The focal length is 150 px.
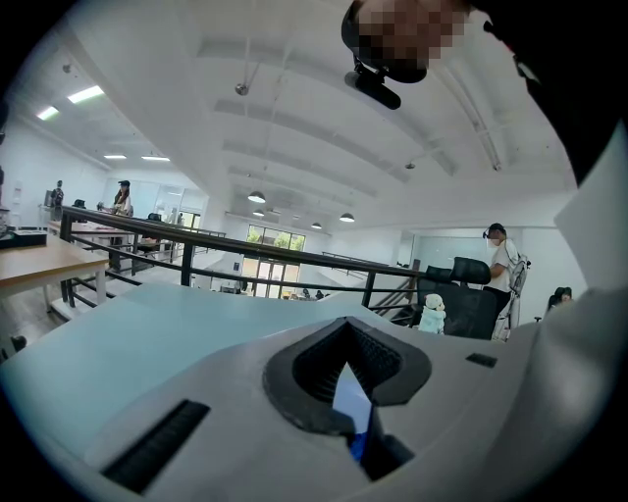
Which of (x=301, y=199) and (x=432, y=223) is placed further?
(x=301, y=199)

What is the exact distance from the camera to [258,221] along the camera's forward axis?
6.14 metres

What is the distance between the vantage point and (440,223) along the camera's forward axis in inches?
119.53

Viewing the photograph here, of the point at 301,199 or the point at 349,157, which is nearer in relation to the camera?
the point at 349,157

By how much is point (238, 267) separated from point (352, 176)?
6498 millimetres

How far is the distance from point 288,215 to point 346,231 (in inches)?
105.76

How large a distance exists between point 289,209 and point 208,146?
3.96 metres

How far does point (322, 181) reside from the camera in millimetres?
4995

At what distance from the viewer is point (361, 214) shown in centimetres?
589.4

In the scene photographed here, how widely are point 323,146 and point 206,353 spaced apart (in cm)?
420.9

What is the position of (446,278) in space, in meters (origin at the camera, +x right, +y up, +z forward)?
(1.449, -0.370, 1.222)

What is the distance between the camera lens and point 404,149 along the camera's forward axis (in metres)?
2.74

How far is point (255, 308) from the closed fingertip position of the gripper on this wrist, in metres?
0.61

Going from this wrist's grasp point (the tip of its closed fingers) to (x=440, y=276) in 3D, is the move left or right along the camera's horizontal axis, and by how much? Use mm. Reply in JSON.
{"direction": "right", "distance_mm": 1405}

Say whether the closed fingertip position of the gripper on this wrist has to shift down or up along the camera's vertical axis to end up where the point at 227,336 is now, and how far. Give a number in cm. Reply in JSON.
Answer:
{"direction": "down", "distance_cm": 22.8}

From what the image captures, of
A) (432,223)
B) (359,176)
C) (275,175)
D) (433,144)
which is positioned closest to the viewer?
(433,144)

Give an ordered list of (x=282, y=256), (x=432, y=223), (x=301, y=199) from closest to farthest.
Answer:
1. (x=282, y=256)
2. (x=432, y=223)
3. (x=301, y=199)

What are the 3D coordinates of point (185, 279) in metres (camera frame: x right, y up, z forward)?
(-0.781, -0.223, 0.745)

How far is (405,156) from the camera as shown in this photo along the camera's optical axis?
2.96 m

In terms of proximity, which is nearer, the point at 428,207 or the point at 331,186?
the point at 428,207

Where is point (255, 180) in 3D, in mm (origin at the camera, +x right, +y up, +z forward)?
(-2136, 2457, 5241)

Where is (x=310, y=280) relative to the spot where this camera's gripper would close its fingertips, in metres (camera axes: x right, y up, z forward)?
(-0.032, -1.741, 6.979)

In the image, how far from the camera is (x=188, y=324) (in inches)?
13.99

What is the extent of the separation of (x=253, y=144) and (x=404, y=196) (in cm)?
489.0

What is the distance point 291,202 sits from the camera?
251.20 inches

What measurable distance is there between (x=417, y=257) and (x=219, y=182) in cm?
780.1

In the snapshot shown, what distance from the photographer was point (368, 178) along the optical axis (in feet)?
14.45
